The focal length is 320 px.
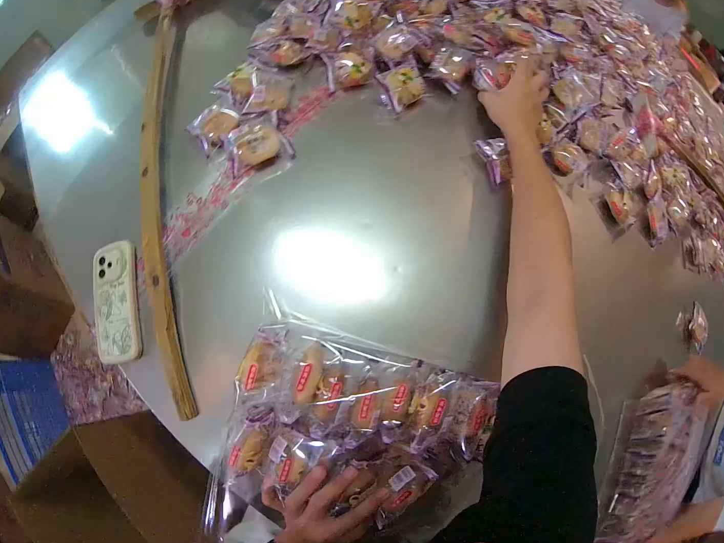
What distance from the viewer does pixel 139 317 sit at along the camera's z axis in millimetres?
341

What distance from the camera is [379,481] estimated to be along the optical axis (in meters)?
0.28

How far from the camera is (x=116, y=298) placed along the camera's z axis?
1.087ft

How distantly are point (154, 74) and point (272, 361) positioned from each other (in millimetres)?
520

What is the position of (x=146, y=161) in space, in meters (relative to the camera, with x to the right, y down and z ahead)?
(-0.307, -0.157, 0.354)

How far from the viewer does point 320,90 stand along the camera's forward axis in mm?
437

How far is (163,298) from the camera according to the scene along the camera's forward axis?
32.7cm

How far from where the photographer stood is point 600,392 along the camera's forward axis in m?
0.34

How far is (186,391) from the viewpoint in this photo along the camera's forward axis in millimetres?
313

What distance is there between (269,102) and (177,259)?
25.6 centimetres

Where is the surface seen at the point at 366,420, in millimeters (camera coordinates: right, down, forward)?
(6, 140, 275)

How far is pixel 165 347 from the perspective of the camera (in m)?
0.31

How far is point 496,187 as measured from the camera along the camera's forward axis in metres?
0.39

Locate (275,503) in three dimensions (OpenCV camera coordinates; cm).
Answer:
(-8.6, 24.2, 25.4)
